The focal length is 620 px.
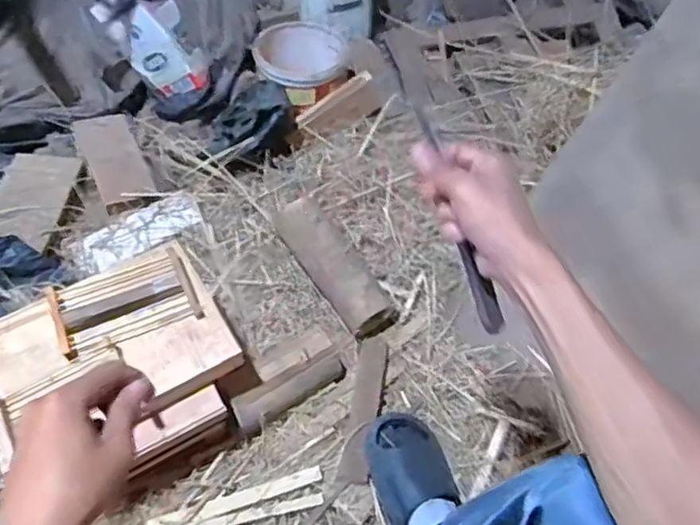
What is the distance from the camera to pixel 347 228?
105.3 cm

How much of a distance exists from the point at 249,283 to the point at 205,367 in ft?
0.926

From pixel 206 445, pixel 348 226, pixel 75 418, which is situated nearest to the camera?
pixel 75 418

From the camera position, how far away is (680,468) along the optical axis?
1.206 ft

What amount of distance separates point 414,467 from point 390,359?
19.2cm

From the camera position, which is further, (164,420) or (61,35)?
(61,35)

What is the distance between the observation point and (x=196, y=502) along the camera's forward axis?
0.823 meters

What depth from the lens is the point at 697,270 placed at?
2.675 ft

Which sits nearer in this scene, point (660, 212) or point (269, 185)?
point (660, 212)

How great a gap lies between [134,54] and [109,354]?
0.695 m

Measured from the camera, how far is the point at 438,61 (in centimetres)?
132.4

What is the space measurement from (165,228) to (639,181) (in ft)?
2.436

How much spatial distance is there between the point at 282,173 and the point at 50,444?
0.803 metres

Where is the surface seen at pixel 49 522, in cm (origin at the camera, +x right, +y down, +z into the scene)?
(-15.7, 13.6, 32.6)

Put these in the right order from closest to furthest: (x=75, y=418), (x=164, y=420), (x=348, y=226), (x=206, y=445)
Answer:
(x=75, y=418)
(x=164, y=420)
(x=206, y=445)
(x=348, y=226)

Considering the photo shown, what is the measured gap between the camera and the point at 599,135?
2.712 ft

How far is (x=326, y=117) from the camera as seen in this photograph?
1.173 m

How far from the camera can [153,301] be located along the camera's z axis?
0.790 metres

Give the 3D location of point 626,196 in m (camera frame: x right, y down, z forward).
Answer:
(0.372, -0.089, 0.836)

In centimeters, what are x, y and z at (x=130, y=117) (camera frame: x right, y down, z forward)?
(-43.4, -28.7, 123.0)

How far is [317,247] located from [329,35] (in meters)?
0.490

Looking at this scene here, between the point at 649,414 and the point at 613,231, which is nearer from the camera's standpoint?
the point at 649,414

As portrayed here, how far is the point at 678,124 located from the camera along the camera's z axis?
77.1 cm
